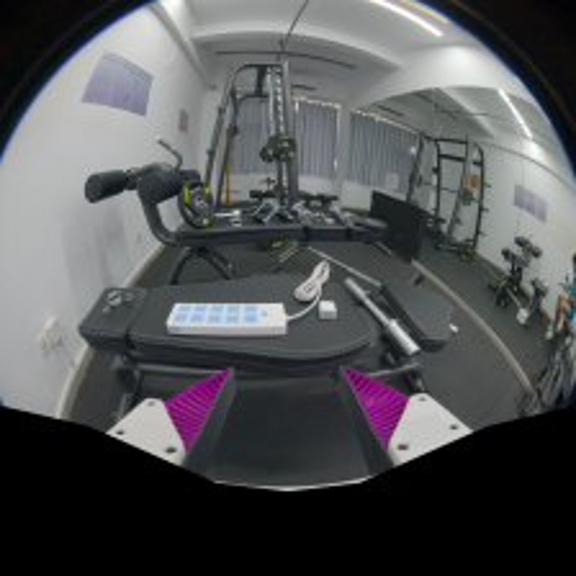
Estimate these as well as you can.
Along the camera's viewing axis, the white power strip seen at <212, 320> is 517 mm out.
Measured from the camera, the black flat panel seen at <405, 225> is 2473 mm away.
